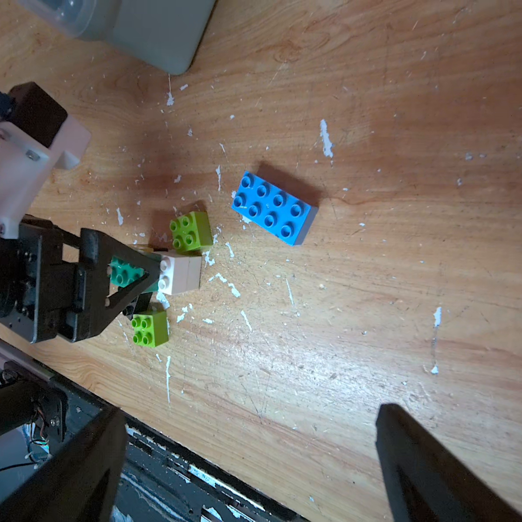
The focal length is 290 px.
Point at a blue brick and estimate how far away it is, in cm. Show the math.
Position in the image: (283, 214)
Edge pixels: (237, 191), (308, 229)
Size in the image = √((308 − 237)² + (229 − 191)²) = 81 px
Actual size ≈ 6.6 cm
Distance = focal length × actual size ÷ size in the image = 290 × 6.6 ÷ 81 = 23.6 cm
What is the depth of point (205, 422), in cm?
30.0
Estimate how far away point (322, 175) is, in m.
0.226
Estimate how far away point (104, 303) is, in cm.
22.4
